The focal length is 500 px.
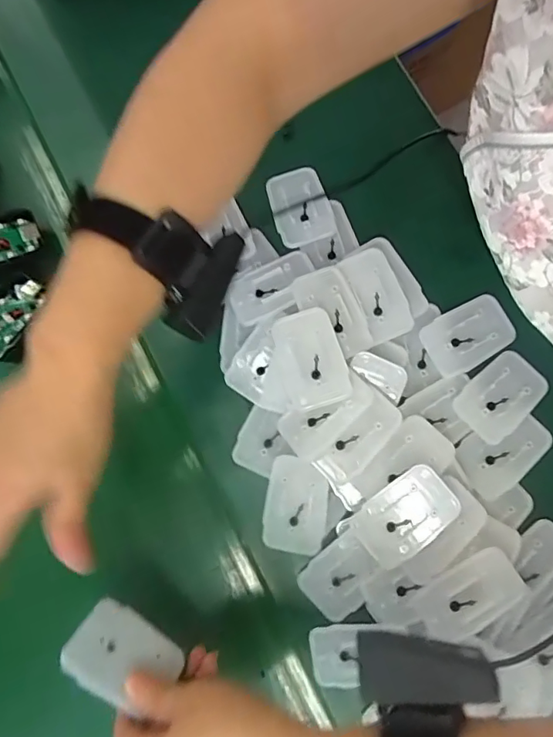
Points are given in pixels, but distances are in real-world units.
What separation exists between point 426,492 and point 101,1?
0.521 meters

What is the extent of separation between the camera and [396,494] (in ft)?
1.123

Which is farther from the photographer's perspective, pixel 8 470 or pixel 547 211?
pixel 8 470

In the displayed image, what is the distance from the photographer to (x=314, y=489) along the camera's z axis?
0.368 m

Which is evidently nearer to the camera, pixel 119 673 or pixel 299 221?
pixel 119 673

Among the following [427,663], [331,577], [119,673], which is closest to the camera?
[427,663]

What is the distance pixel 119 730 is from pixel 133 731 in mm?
10

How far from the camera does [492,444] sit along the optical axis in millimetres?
353

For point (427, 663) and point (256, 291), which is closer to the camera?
point (427, 663)

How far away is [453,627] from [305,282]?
0.850 ft

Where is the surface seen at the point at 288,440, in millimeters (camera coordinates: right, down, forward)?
(10, 52, 372)

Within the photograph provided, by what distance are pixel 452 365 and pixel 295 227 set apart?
0.162 metres

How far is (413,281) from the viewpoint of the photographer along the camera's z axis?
383 mm

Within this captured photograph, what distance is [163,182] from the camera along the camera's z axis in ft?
0.928

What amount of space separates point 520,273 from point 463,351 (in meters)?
0.108

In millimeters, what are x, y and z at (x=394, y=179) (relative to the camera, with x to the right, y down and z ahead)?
(92, -148, 383)

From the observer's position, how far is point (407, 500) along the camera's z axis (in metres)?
0.339

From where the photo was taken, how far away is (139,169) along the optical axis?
0.906 ft

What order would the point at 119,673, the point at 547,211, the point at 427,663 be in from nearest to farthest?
the point at 547,211, the point at 427,663, the point at 119,673

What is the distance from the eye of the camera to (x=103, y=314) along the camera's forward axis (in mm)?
274

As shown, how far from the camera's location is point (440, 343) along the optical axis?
0.373 meters

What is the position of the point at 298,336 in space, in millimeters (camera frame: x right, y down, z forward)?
(17, -24, 365)

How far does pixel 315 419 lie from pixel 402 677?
0.165 m
